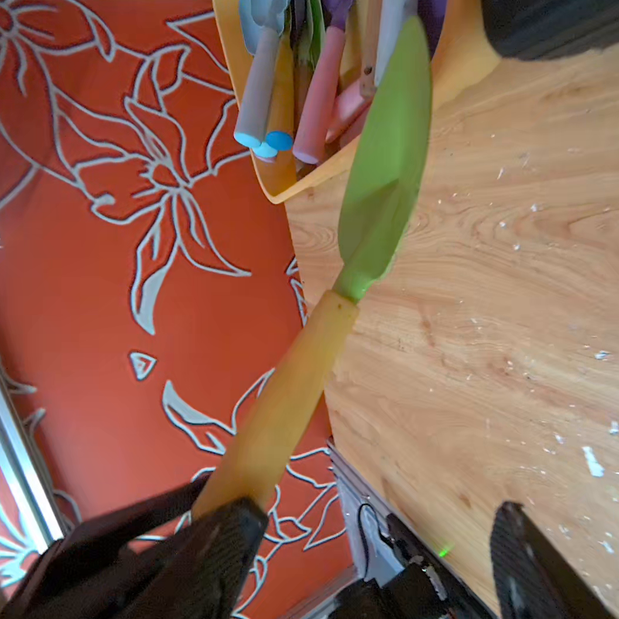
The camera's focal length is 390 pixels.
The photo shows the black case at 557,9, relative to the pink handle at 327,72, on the right.
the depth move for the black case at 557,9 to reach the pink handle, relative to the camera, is farther
